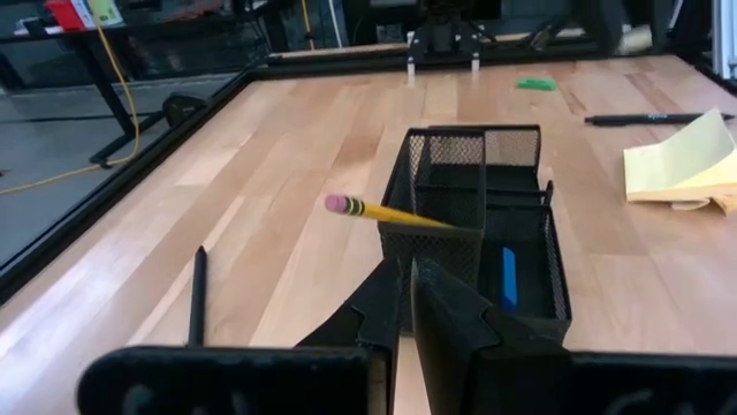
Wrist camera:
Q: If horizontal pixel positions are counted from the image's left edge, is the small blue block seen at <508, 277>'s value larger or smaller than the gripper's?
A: larger
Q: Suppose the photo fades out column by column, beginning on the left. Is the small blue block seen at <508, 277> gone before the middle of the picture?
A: no
